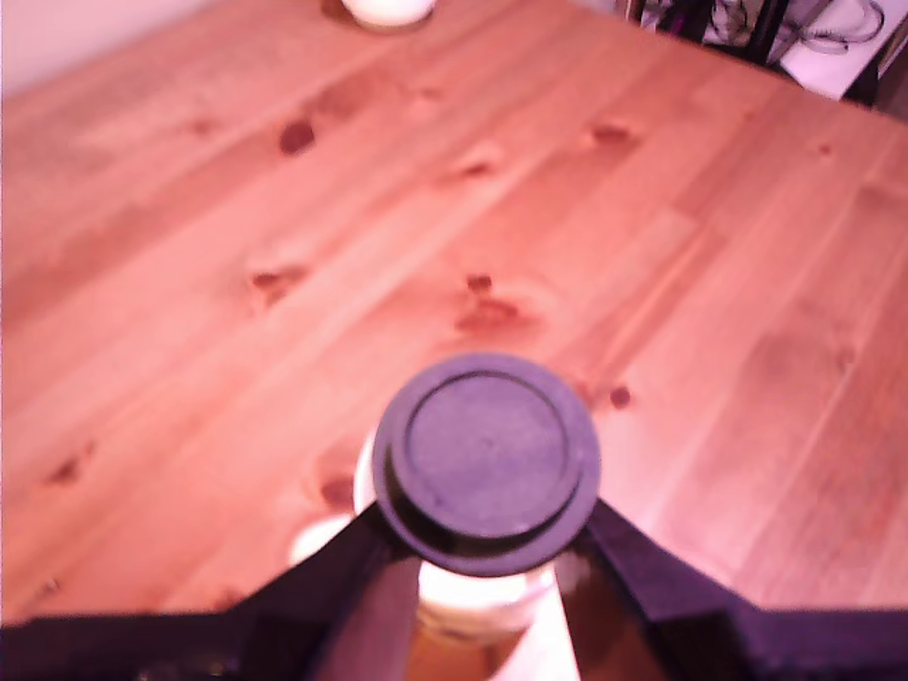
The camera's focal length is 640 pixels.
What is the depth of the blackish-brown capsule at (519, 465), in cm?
9.8
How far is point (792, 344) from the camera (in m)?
0.363
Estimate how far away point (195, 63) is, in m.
0.552
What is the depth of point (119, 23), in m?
0.566
